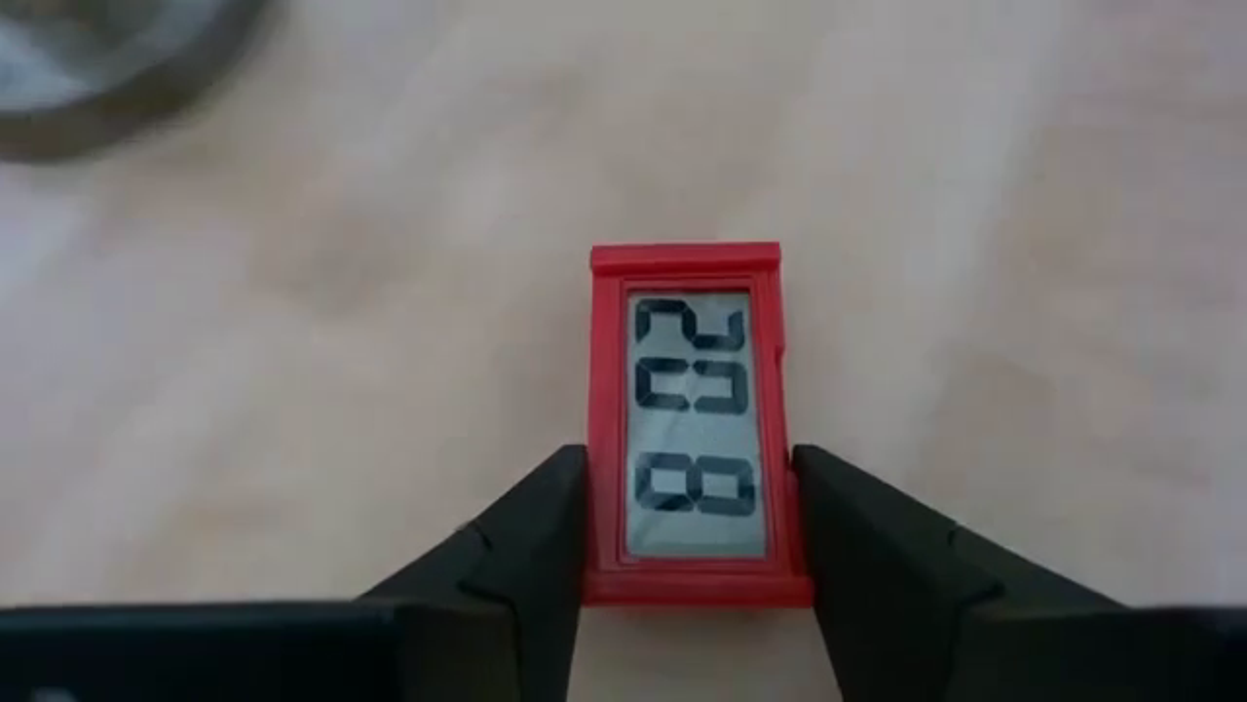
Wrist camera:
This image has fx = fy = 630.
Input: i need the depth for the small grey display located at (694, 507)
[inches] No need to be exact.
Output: 4 in.
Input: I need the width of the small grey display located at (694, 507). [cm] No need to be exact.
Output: 2 cm.
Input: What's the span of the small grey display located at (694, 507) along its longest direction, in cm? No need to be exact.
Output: 4 cm.
